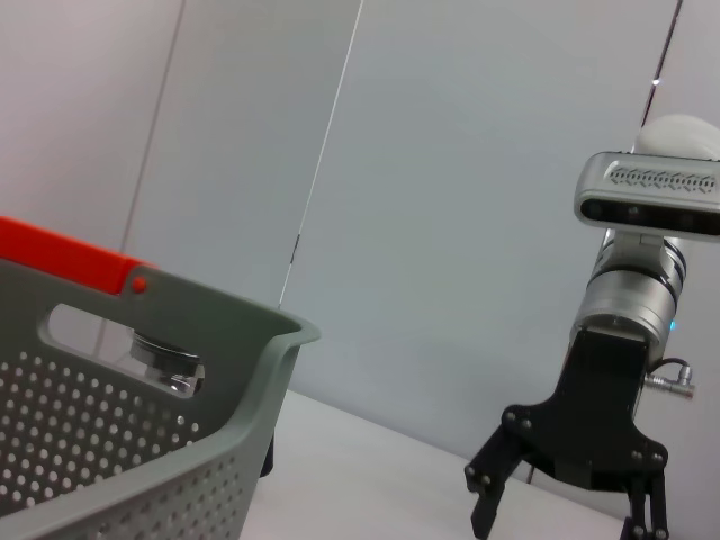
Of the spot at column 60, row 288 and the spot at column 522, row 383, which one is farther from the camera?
the spot at column 522, row 383

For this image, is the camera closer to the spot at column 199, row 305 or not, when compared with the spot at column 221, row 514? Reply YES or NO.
NO

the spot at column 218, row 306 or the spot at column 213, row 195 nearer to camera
the spot at column 218, row 306

